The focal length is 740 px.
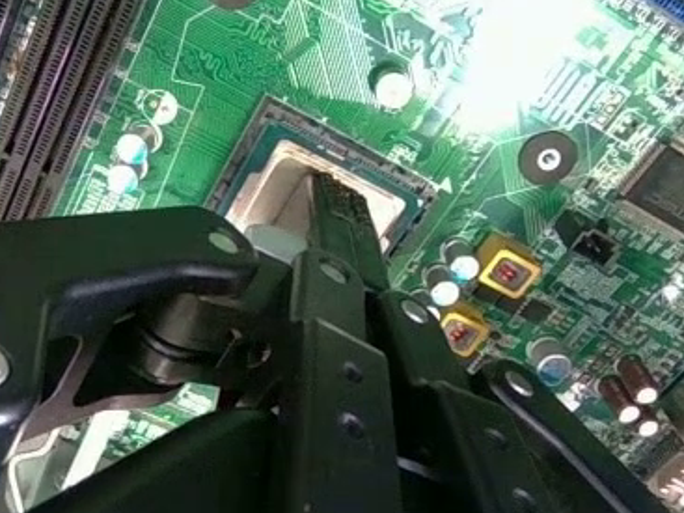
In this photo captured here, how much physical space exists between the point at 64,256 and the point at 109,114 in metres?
0.07

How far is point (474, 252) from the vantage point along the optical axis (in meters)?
0.17

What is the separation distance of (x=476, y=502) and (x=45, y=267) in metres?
0.06

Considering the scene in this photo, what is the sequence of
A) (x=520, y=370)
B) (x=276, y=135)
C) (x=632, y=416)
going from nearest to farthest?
1. (x=520, y=370)
2. (x=276, y=135)
3. (x=632, y=416)

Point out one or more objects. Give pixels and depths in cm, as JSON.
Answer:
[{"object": "pale square", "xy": [278, 194], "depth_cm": 15.5}]

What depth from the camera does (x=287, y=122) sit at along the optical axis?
150mm

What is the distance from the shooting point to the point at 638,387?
0.590 feet

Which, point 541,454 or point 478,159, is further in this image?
point 478,159

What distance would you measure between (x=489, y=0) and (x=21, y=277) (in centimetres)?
10.3

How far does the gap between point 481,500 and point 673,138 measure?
0.11 meters

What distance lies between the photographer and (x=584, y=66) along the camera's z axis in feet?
0.50

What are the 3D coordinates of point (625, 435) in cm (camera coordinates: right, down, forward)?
(7.4, 4.7, 20.1)

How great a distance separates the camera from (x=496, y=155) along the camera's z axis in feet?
0.52

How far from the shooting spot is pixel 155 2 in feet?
0.46

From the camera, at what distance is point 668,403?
0.631 feet

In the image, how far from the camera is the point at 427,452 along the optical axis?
9.8cm

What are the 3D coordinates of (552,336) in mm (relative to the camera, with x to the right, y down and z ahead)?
(51, 19, 184)

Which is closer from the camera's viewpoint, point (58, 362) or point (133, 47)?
point (58, 362)
